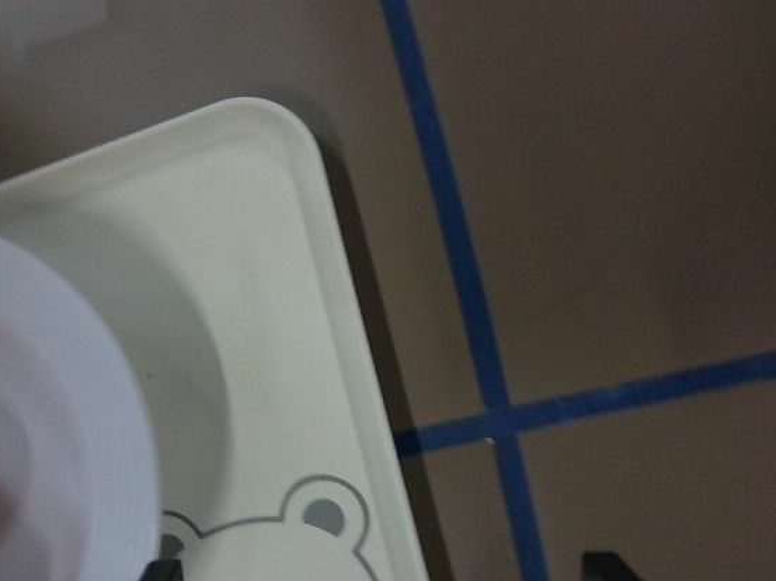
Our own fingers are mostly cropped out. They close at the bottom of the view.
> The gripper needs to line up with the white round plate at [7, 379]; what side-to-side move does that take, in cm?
Left: 15.3 cm.
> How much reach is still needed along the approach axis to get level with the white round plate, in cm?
12.9 cm.
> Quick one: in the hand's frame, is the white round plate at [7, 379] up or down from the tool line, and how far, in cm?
Up: 2.5 cm.
